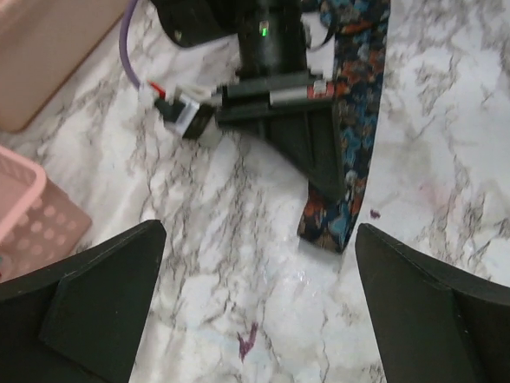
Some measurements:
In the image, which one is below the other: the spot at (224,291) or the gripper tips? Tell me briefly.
In the image, the spot at (224,291) is below the gripper tips.
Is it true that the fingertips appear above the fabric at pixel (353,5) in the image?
No.
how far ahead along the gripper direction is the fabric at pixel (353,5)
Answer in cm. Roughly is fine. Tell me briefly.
33 centimeters forward.
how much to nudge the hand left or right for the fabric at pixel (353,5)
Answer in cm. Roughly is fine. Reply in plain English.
10 centimeters to the right to line up with the fabric at pixel (353,5).
